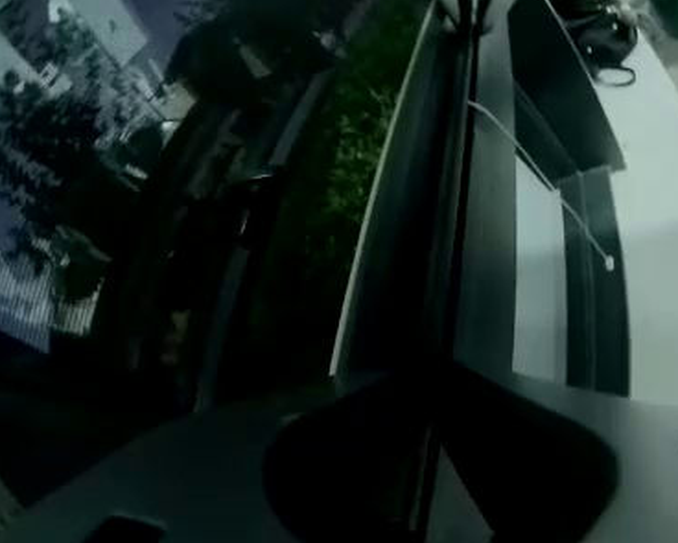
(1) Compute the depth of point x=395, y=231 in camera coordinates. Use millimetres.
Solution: 121 mm
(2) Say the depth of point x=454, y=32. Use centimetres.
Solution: 14.4 cm
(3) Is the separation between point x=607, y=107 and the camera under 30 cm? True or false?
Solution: false
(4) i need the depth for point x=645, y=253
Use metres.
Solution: 0.415 m
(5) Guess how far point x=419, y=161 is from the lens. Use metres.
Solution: 0.125 m
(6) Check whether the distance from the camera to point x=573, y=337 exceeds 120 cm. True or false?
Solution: false
